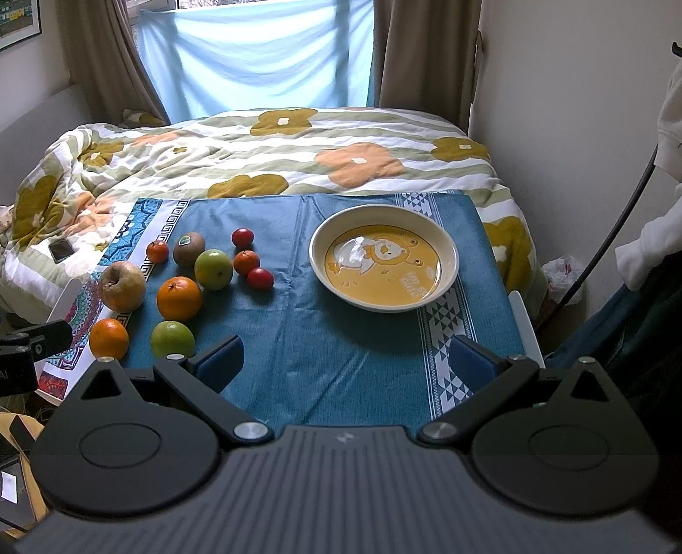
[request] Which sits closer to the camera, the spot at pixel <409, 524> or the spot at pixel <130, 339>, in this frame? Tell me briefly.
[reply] The spot at pixel <409, 524>, I think.
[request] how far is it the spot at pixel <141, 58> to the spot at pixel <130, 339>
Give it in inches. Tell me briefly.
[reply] Approximately 70.8 inches.
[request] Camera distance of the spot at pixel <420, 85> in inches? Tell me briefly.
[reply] 53.9 inches, roughly.
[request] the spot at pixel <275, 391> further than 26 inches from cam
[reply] No
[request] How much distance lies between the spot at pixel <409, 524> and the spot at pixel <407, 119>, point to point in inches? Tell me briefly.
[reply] 56.5 inches or so.
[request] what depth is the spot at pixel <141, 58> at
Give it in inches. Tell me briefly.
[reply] The camera is 48.7 inches from the spot at pixel <141, 58>.
